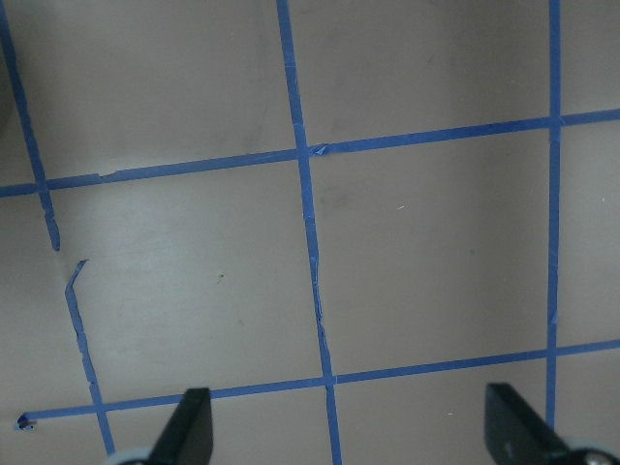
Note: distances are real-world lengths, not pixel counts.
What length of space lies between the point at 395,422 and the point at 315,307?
164mm

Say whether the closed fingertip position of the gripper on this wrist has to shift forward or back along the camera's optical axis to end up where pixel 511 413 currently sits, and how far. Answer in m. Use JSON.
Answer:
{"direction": "back", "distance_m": 0.035}

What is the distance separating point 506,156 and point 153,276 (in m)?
0.36

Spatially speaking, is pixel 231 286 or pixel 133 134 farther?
pixel 231 286

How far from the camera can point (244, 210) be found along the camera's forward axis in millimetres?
429

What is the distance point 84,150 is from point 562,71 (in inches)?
17.35

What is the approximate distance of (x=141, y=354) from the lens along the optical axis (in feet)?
1.52

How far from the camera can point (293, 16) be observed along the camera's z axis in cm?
38.8

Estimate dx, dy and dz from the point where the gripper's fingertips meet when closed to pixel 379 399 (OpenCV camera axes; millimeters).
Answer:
(61, 121, 325)

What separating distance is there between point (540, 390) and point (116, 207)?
48.0 centimetres

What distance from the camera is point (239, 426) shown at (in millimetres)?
488

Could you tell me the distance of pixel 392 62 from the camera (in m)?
0.40

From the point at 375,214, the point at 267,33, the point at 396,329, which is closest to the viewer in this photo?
the point at 267,33

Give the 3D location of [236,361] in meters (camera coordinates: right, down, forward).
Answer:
(-0.077, 0.133, 0.468)

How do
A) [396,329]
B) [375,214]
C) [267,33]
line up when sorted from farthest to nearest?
1. [396,329]
2. [375,214]
3. [267,33]

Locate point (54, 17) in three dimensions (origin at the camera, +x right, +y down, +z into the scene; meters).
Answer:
(-0.219, -0.185, 0.382)

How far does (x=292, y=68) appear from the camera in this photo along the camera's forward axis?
39.9 centimetres

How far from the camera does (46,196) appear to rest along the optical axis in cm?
41.9

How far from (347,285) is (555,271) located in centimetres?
21.2

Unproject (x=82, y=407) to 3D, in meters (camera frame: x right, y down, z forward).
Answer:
(-0.242, 0.184, 0.475)

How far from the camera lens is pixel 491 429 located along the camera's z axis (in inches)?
5.52

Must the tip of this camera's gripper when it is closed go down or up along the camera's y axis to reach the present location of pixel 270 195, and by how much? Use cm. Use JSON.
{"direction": "up", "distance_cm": 9.5}

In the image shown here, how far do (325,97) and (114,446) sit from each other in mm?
430

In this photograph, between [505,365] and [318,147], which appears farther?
[505,365]

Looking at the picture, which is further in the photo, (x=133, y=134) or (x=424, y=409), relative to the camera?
(x=424, y=409)

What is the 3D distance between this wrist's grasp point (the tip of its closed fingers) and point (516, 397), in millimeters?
57

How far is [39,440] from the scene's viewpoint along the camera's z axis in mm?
484
